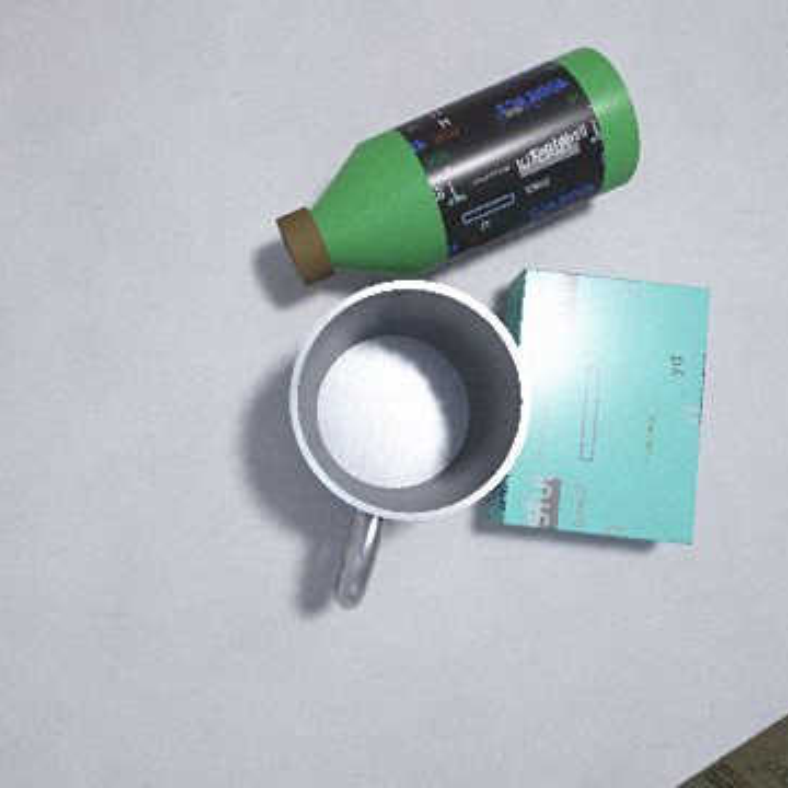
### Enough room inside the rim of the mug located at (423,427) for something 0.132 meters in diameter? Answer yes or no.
No

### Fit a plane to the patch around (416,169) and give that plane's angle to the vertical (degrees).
85°

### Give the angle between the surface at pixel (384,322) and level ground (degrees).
84°

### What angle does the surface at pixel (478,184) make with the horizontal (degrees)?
24°

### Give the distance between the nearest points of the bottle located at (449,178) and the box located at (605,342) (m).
0.015 meters

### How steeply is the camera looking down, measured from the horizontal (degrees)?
83°

